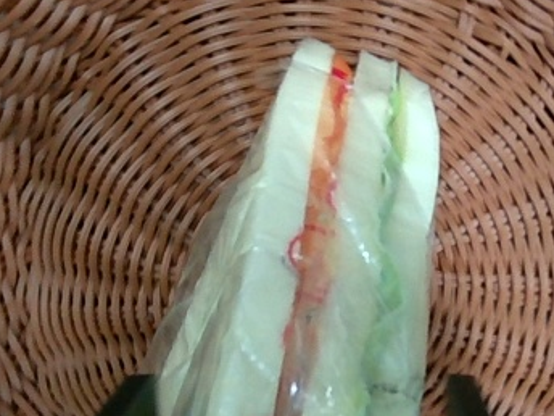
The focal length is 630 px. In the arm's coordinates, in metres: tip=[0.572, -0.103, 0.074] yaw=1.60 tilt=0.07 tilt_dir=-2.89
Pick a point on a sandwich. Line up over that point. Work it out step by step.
Sandwich: pixel (334, 268)
Going straight down, the gripper lands at: (305, 395)
Gap right in the image ≈ 0.008 m
Gap up in the image ≈ 0.037 m
Image right, in the arm's axes = (cos(yaw), sin(yaw)) = (cos(1.60), sin(1.60)) = (-0.029, 1.000)
Image up, in the arm's axes = (-sin(yaw), cos(yaw)) = (-1.000, -0.029)
Move = gap right · image right + gap up · image up = 0.008 · (-0.029, 1.000) + 0.037 · (-1.000, -0.029) = (-0.037, 0.007) m
New position = tip + move = (0.572, -0.103) + (-0.037, 0.007) = (0.535, -0.096) m
Length of the move = √((-0.037)² + 0.007²) = 0.038 m
Already lined up (within 0.02 m)? 0.038 ≥ 0.02, so no
